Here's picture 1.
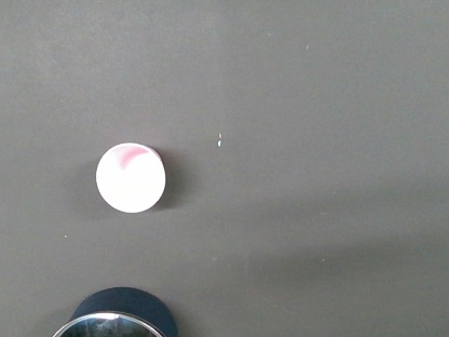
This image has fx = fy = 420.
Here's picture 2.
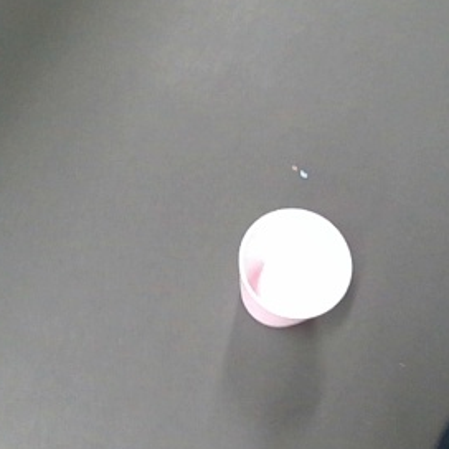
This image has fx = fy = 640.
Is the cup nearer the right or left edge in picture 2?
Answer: right
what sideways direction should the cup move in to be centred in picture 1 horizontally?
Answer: right
